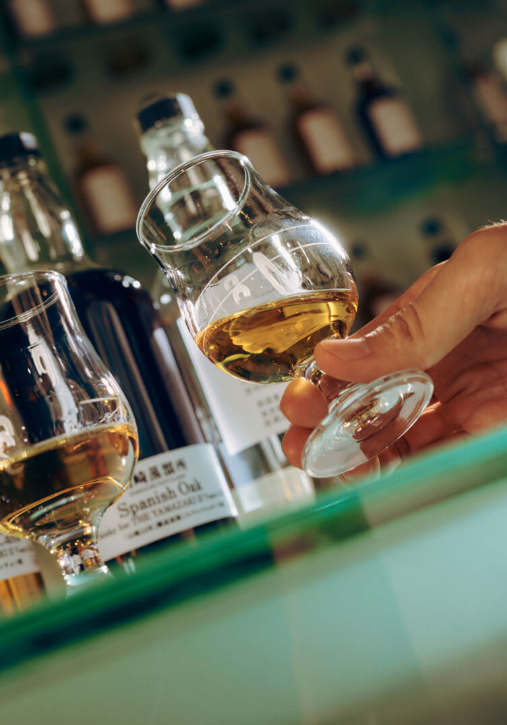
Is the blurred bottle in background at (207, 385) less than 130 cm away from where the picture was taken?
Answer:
Yes.
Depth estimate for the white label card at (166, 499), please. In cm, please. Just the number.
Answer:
50.5
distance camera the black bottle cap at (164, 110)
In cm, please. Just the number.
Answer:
59.0
